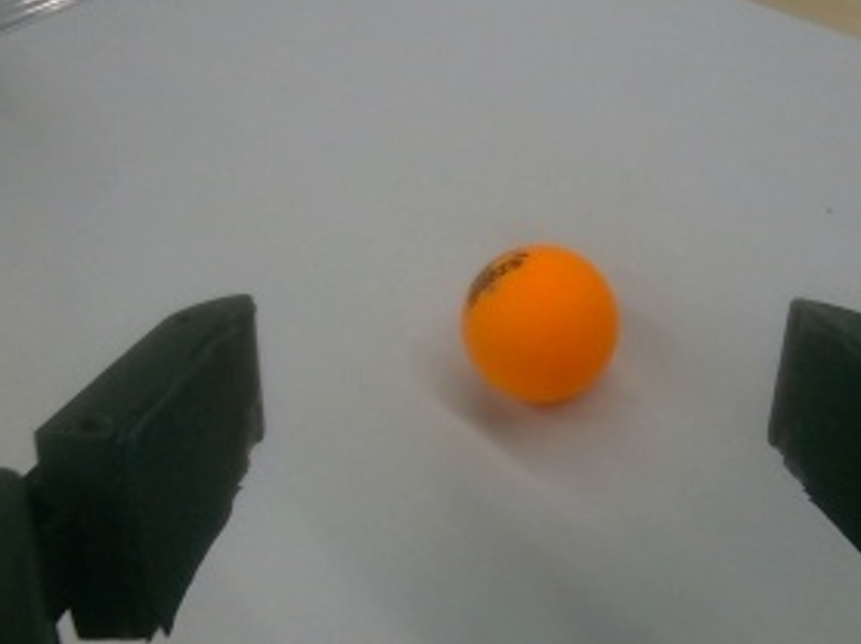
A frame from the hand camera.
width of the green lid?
I'd need a view that shows the green lid, and this one doesn't.
